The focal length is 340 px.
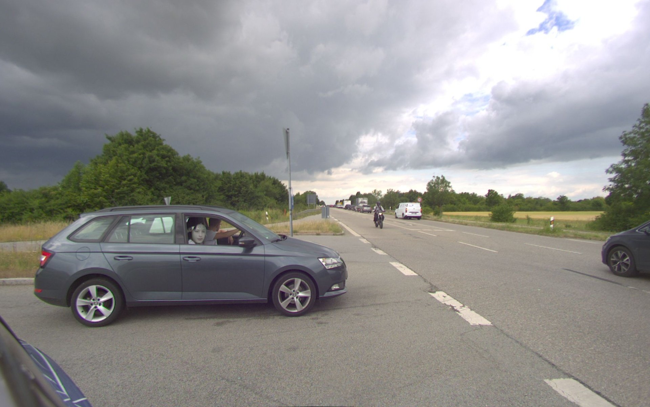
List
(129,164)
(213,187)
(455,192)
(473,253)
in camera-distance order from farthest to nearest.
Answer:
(455,192)
(213,187)
(129,164)
(473,253)

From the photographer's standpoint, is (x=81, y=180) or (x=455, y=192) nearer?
(x=81, y=180)

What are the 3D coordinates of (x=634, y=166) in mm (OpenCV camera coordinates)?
(18697, -2077, 20077)

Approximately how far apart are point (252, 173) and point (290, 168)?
5195 cm

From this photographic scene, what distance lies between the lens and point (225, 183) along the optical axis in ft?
145

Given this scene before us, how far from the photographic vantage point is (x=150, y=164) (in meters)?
34.5

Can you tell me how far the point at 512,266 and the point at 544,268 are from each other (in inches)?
28.3

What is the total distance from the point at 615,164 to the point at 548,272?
19712 mm

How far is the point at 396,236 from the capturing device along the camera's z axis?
54.0 feet

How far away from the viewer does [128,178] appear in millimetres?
31538

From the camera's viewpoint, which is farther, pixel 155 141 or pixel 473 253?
pixel 155 141

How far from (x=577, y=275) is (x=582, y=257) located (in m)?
3.52

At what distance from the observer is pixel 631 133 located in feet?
71.5

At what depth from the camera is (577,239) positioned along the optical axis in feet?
56.3

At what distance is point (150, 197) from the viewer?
32.7 m

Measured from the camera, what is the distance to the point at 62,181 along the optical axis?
3296cm

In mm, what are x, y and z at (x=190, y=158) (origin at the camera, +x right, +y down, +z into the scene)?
(-14835, -4822, 38649)

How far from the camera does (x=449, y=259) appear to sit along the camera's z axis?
936 centimetres

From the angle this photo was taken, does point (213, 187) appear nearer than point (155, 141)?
No

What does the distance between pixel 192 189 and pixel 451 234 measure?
27665mm

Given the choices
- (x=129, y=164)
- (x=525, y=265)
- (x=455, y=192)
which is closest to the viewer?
(x=525, y=265)

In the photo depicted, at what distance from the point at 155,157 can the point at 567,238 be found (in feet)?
112

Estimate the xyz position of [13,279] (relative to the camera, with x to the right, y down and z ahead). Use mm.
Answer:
(-5786, 1415, 6381)
